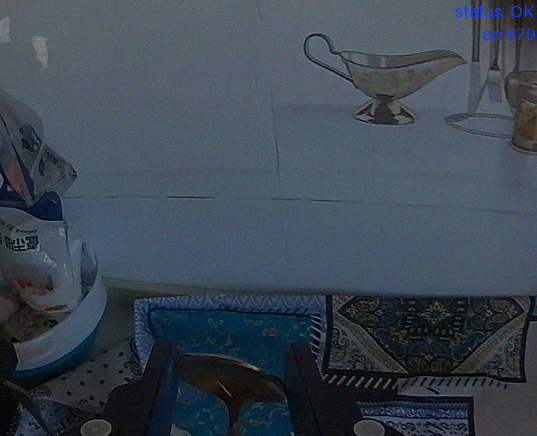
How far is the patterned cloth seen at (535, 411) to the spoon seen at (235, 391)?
approximately 403 mm

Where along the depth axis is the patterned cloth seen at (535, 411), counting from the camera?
approximately 332 mm

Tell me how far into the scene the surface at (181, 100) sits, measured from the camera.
approximately 363 mm

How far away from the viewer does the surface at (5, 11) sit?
approximately 333 mm

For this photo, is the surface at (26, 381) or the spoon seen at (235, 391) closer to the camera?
the spoon seen at (235, 391)

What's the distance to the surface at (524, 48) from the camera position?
approximately 267 mm

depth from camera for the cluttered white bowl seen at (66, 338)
approximately 382 mm

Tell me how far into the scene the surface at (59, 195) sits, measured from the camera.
approximately 350 mm

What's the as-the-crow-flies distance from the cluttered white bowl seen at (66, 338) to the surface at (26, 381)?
approximately 75 mm

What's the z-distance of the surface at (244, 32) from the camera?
approximately 318 mm

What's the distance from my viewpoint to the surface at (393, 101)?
approximately 324 mm

